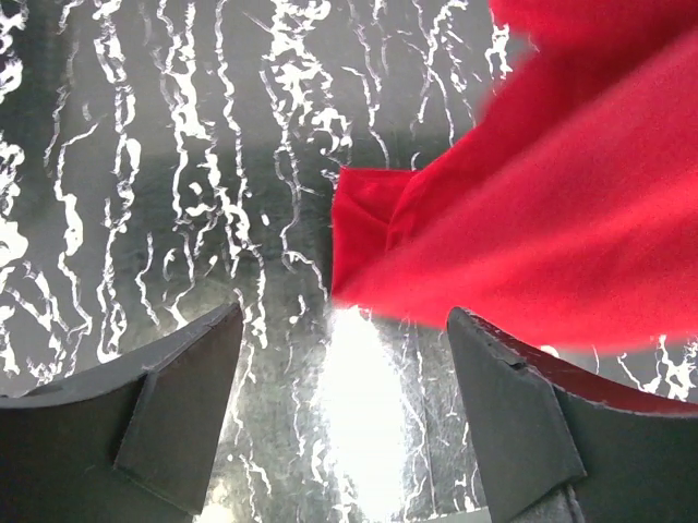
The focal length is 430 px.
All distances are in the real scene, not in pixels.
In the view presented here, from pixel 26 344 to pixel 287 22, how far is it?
37.8 centimetres

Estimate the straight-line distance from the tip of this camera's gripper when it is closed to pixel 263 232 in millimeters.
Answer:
260

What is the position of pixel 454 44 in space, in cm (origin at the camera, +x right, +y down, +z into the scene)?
(10.6, -22.6, 43.1)

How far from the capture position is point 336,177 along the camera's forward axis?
0.404m

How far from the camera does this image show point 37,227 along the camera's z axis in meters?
0.369

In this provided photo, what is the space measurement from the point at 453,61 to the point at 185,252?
0.323m

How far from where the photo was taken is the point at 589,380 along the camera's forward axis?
85 mm

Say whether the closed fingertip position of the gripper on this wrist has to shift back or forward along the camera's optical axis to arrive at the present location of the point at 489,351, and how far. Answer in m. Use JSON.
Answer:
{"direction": "back", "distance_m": 0.039}

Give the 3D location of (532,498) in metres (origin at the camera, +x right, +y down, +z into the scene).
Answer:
(0.037, 0.047, 0.084)

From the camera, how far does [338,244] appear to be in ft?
1.275

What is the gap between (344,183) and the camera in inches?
15.64

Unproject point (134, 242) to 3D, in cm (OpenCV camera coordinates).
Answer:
(-19.3, -2.1, 37.8)

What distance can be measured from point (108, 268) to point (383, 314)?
25.0 cm

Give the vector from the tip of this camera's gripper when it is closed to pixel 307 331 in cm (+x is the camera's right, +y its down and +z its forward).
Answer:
(-3.8, 4.1, 24.0)

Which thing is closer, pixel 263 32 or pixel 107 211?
pixel 107 211

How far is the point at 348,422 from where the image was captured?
387 mm

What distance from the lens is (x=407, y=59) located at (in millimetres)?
423

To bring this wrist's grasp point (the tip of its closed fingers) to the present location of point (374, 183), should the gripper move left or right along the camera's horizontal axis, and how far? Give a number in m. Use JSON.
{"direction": "right", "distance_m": 0.024}

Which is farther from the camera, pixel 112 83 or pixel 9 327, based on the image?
pixel 112 83

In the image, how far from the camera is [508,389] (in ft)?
0.319

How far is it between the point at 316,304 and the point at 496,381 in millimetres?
295

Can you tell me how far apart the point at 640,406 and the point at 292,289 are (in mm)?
338

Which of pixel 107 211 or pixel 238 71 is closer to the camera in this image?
pixel 107 211

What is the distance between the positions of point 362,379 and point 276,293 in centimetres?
11.2

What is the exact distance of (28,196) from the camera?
1.215 ft
